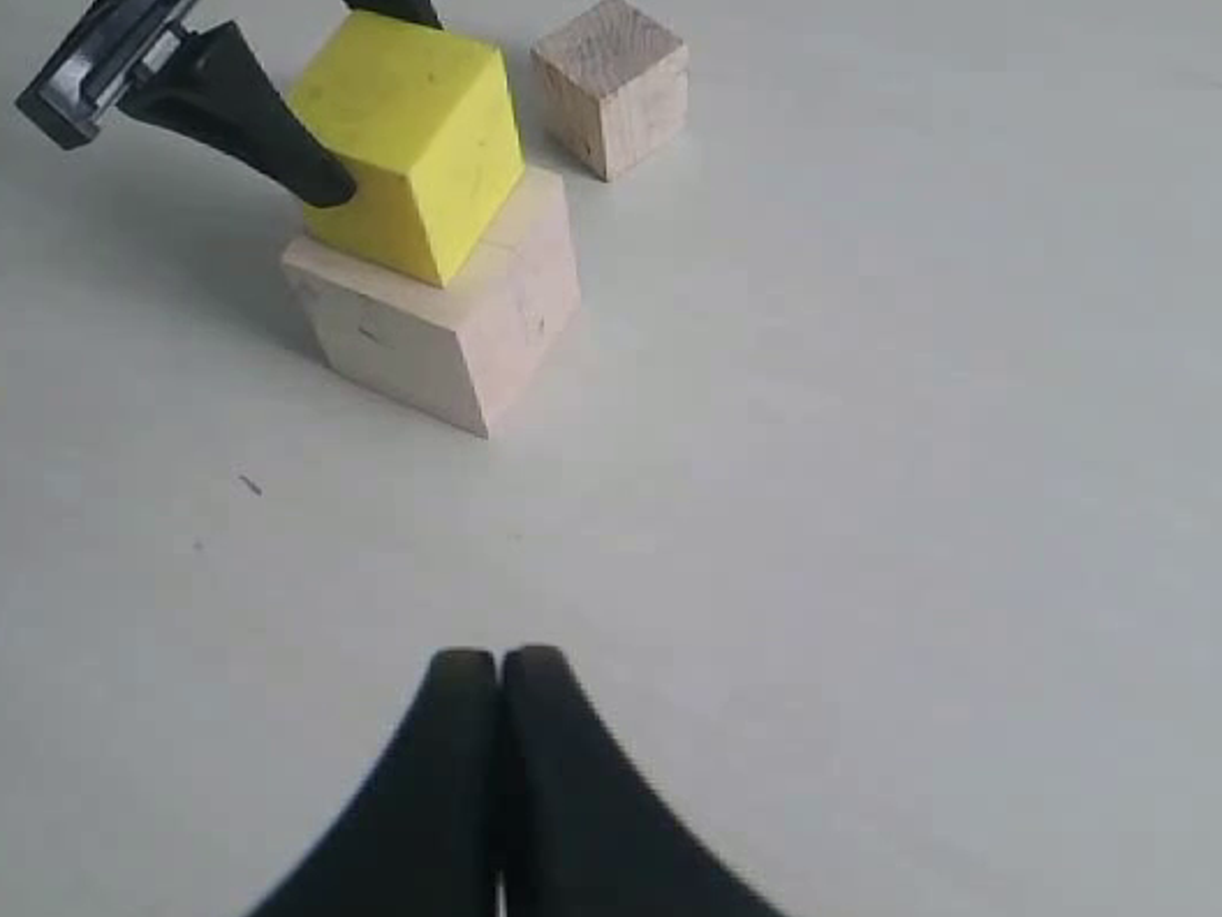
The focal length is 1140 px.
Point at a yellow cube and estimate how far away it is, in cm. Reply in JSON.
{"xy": [408, 100], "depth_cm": 37.7}
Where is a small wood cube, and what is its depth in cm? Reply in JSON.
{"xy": [614, 68], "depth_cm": 49.4}
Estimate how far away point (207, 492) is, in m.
0.475
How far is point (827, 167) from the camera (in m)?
0.509
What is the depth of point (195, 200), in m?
0.565
